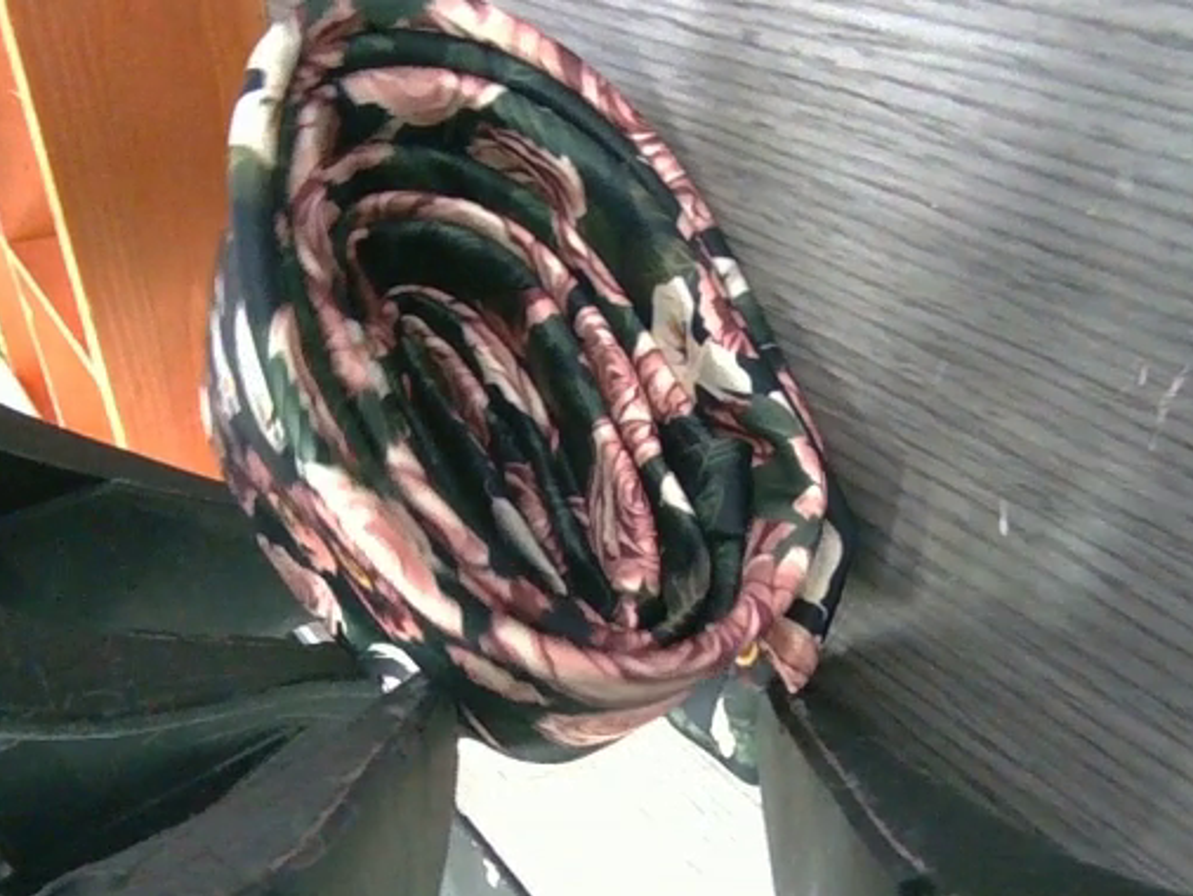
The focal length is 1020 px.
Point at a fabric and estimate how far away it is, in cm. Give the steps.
Position in the image: (510, 425)
Endpoints: (210, 362), (801, 396)
Apparent size = √((801 − 210)² + (396 − 362)²) = 592 px
Real size ≈ 7.0 cm
Depth = focal length × real size / apparent size = 1020 × 7.0 / 592 = 12.1 cm
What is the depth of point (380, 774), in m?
0.103
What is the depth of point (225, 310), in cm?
11.6
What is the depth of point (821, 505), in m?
0.121
